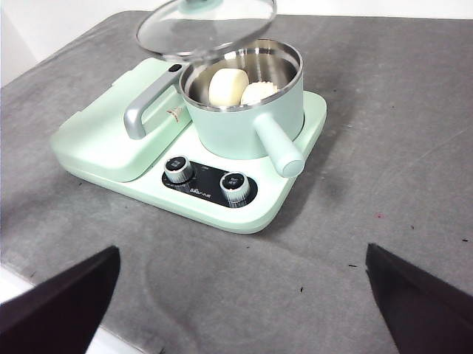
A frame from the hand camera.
Question: What's the forward offset of the grey cloth at pixel column 384, row 169 from the fingertips along the tool axis in centimeters? Number only.
Answer: 31.7

Question: How far should you strafe to line up with the grey cloth at pixel column 384, row 169 in centimeters?
Answer: right by 19.1

Question: In the image seen by the wrist camera, must the arm shift upward or downward to aim at the smooth cylinder at pixel column 227, row 86?
Answer: up

Question: how much left or right till im lined up with the smooth cylinder at pixel column 227, row 86
Report lengths in centimeters.
Answer: left by 2.0

